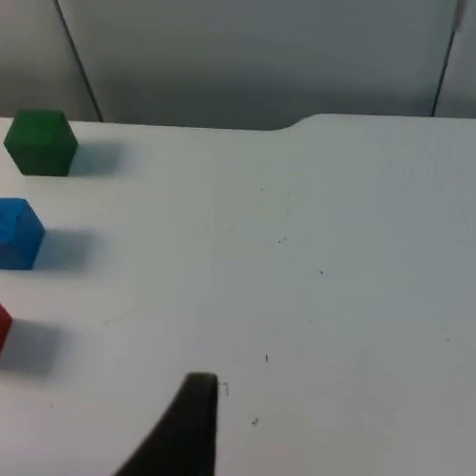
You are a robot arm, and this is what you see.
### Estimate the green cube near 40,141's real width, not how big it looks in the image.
7.5 cm.

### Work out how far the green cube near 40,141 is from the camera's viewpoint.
60.7 cm.

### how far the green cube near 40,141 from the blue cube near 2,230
11.1 cm.

